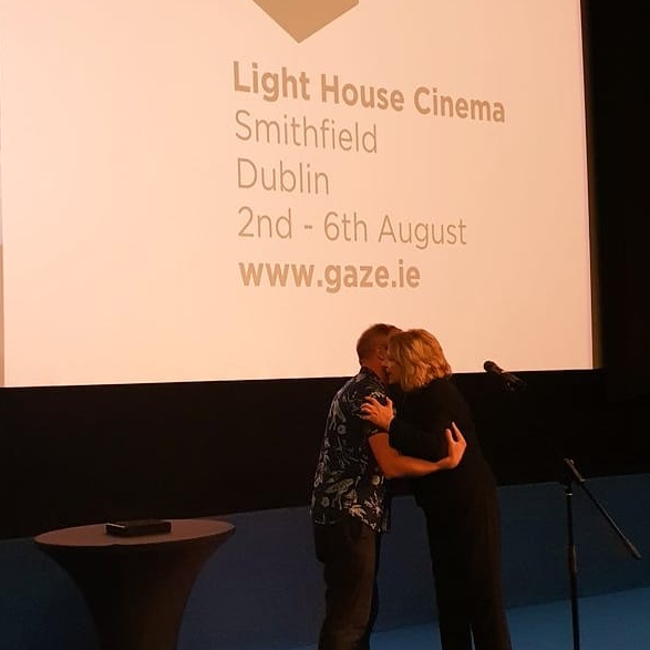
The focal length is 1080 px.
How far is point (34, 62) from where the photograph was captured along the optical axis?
404 centimetres

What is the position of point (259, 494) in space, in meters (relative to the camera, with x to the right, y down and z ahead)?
(-0.28, 0.74, 4.67)

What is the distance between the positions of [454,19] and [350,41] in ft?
2.05

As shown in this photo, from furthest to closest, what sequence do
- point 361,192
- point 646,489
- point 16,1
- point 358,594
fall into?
point 646,489, point 361,192, point 16,1, point 358,594

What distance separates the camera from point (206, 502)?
4510 millimetres

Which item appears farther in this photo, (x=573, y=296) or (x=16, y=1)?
(x=573, y=296)

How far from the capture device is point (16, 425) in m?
4.05

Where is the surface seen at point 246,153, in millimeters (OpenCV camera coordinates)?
(-319, -695, 4468)

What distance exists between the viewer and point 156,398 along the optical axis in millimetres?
4382

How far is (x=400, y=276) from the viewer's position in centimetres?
484

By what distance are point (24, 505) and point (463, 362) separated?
2.08m

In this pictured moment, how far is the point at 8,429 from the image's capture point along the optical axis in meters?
4.04

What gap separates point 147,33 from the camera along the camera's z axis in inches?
168

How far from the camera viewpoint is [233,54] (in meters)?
4.48

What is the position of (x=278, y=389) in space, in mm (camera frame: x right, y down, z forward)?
(-202, 280, 4717)

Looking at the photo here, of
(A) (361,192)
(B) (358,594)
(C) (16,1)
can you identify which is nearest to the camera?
(B) (358,594)

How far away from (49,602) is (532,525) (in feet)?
8.19

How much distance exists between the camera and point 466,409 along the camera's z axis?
11.1 feet

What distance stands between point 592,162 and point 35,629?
11.8 ft

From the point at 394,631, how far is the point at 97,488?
1.56 meters

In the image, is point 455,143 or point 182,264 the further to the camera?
point 455,143

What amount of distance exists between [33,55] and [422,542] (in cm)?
270

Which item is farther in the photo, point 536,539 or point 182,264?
point 536,539
